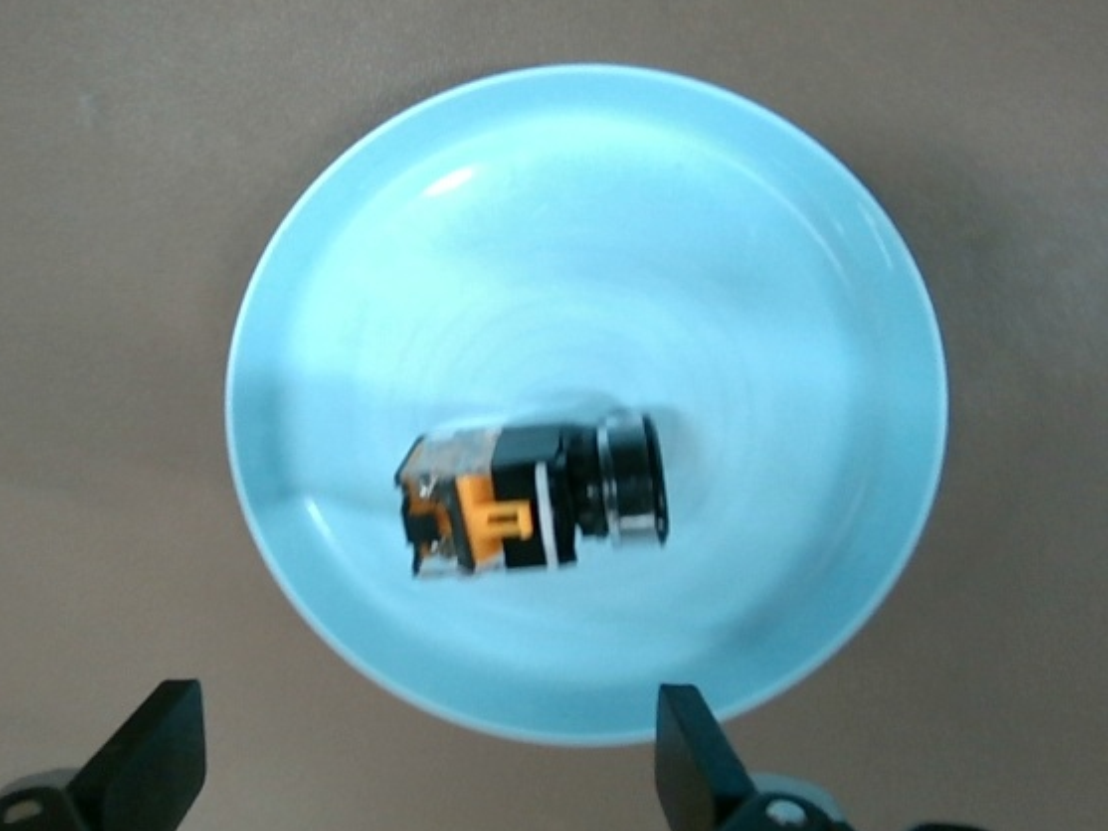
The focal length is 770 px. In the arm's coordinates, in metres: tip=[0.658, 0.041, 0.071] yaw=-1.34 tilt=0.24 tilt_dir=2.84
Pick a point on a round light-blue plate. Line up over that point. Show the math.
Round light-blue plate: pixel (333, 247)
Going straight down, the gripper lands at: (472, 571)
Error right in the picture ≈ -0.034 m
Error up in the picture ≈ 0.096 m
Picture right, in the arm's axes = (cos(yaw), sin(yaw)) = (cos(-1.34), sin(-1.34)) = (0.229, -0.973)
Picture up, in the arm's axes = (-sin(yaw), cos(yaw)) = (0.973, 0.229)
Move = error right × picture right + error up × picture up = -0.034 × (0.229, -0.973) + 0.096 × (0.973, 0.229) = (0.086, 0.055) m
Goal = tip + move = (0.658, 0.041) + (0.086, 0.055) = (0.744, 0.096) m
Distance to move = √(0.086² + 0.055²) = 0.102 m
Lined up to begin with (within 0.02 m)? 0.102 ≥ 0.02, so no
